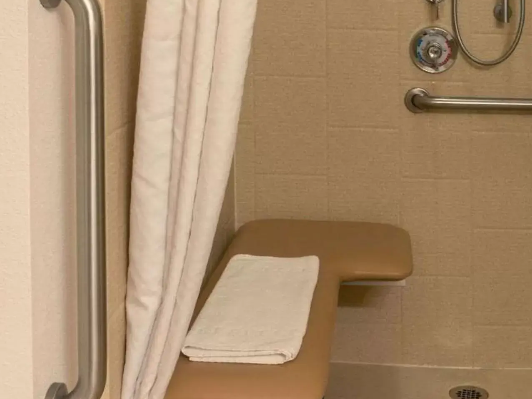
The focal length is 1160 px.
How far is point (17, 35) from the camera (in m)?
1.890
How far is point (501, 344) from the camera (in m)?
3.703
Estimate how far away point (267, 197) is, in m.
3.643
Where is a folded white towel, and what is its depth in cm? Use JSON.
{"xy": [255, 311], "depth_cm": 276.3}
